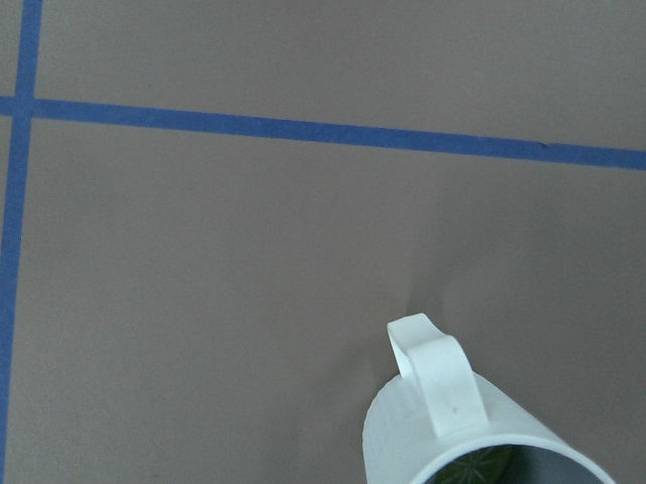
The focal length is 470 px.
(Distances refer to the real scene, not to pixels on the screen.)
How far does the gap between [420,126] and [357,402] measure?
144 millimetres

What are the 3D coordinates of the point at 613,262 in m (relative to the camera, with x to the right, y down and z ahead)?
(0.147, 0.009, 0.238)

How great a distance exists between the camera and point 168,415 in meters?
0.239

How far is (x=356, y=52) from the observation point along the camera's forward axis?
238 millimetres

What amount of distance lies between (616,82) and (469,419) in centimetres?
19.2

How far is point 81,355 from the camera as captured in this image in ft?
0.784

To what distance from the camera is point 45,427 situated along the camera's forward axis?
0.785ft

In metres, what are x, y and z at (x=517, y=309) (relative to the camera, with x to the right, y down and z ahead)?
(0.098, 0.033, 0.238)

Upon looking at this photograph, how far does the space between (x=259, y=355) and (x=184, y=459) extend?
6.6 centimetres

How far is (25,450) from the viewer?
9.42 inches

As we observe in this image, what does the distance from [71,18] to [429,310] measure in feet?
0.770

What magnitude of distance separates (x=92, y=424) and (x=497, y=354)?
0.686 feet

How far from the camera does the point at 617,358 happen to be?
23.8 cm

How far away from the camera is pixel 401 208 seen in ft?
0.781

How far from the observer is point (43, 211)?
238 millimetres

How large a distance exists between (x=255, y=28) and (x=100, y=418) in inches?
8.42

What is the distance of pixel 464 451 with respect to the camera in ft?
0.480

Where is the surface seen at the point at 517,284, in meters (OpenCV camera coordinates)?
(0.098, 0.020, 0.238)
